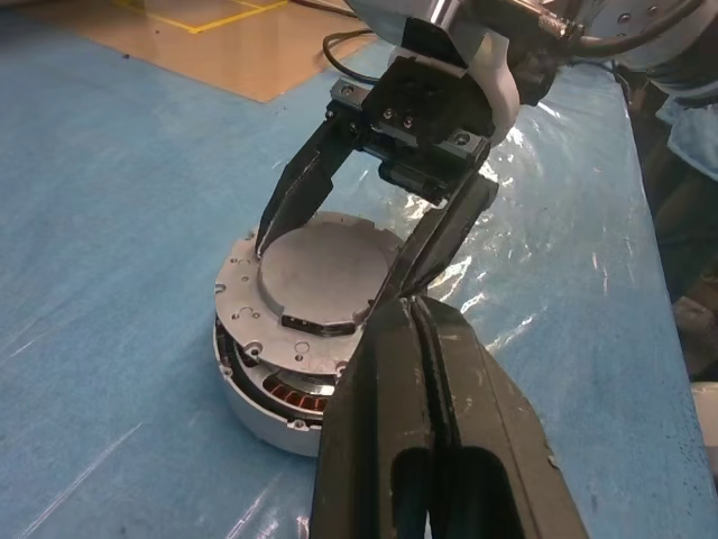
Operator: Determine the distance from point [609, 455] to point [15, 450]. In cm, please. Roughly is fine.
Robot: Best guess: 24 cm.
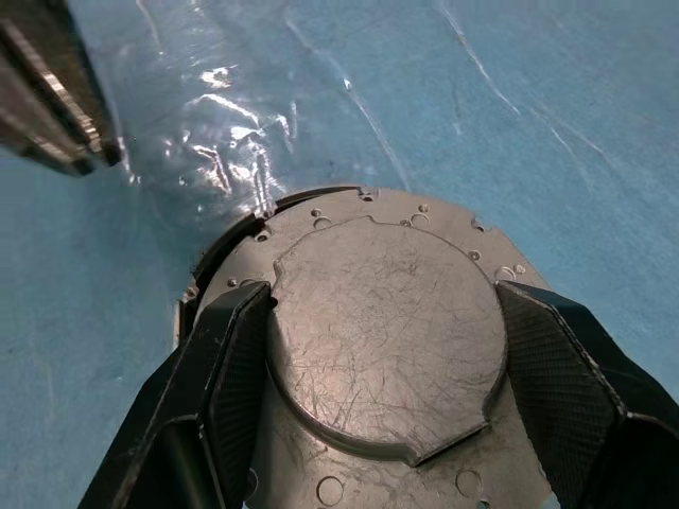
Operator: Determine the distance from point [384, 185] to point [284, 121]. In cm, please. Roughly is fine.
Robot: Best guess: 6 cm.
